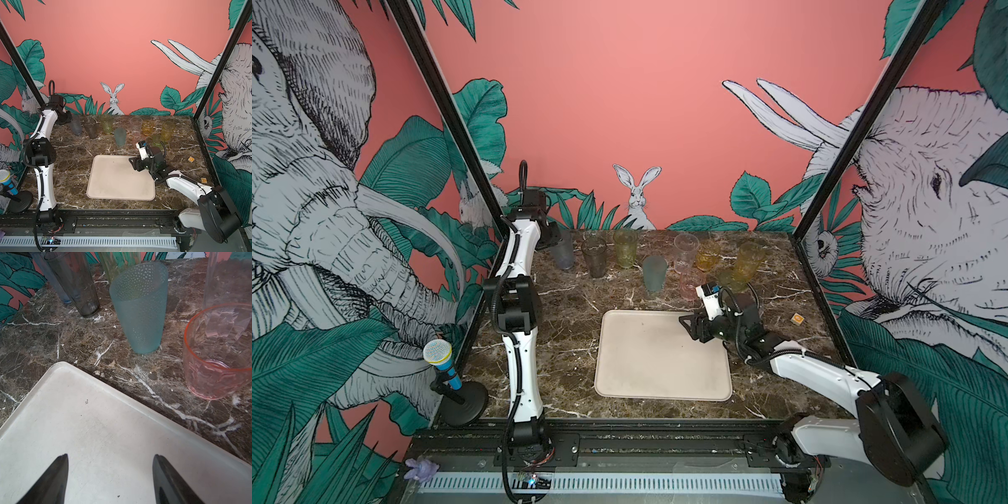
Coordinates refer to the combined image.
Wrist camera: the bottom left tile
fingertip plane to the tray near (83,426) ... 12.4 cm
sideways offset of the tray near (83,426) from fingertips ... left by 4.0 cm
